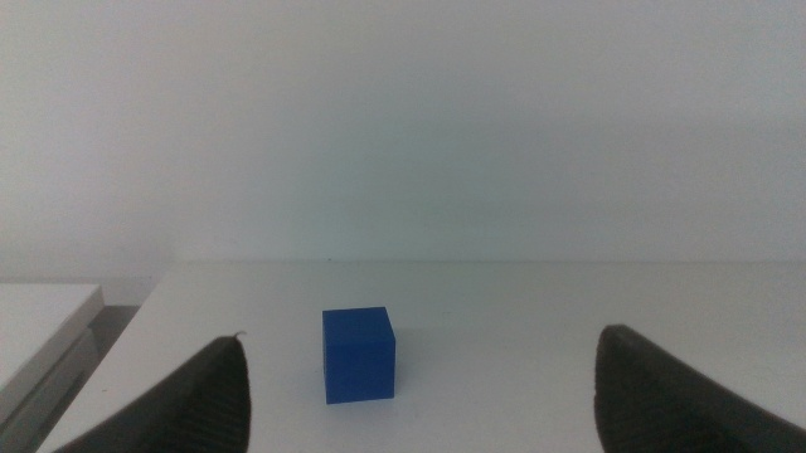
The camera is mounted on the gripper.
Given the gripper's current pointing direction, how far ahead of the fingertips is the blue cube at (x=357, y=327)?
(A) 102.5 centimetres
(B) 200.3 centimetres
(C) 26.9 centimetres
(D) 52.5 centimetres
(C) 26.9 centimetres
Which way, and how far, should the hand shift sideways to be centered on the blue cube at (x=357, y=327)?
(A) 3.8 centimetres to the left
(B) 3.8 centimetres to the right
(A) 3.8 centimetres to the left
